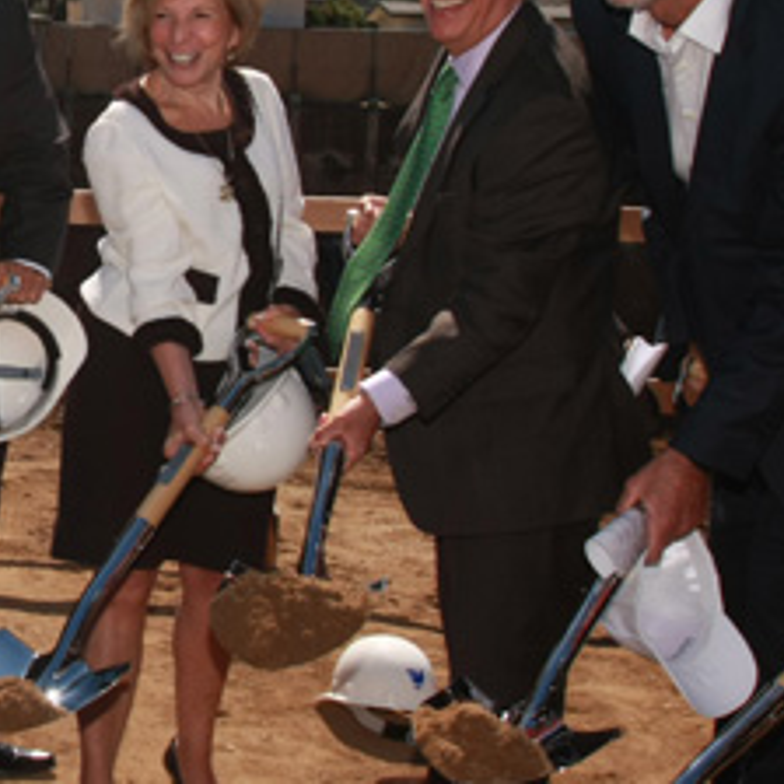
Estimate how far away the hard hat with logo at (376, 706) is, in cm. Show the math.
Endpoints: (393, 634), (366, 755)
Actual size ≈ 29.9 cm
Size in pixels = sqrt((393 - 366)^2 + (755 - 634)^2) = 124 px
Focal length ≈ 1940 px
Distance = focal length * actual size / size in pixels = 1940 * 29.9 / 124 = 467.8 cm
